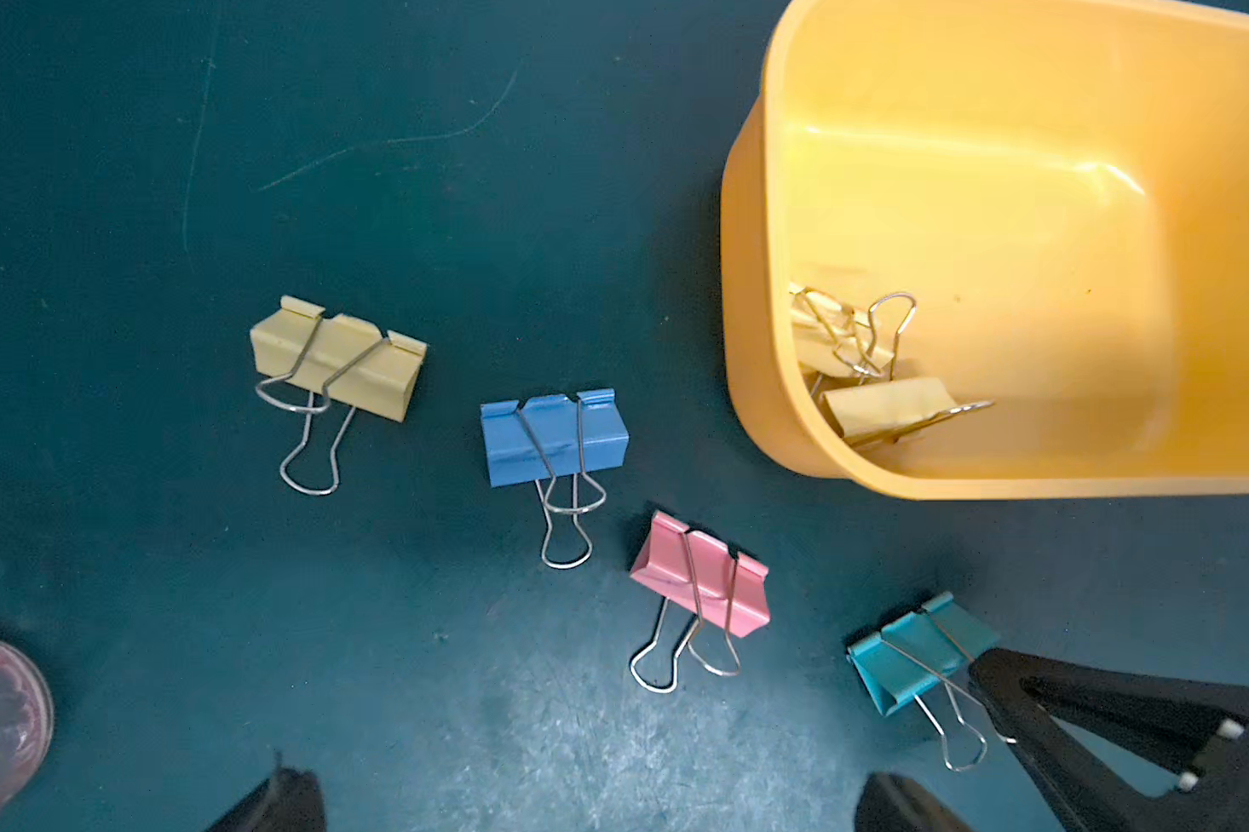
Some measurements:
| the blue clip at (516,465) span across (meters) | 0.028 |
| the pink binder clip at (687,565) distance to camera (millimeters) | 213 |
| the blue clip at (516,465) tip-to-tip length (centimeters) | 5.0 |
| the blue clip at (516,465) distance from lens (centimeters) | 20.5 |
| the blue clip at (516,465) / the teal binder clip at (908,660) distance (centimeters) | 17.1 |
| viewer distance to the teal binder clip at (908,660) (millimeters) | 228 |
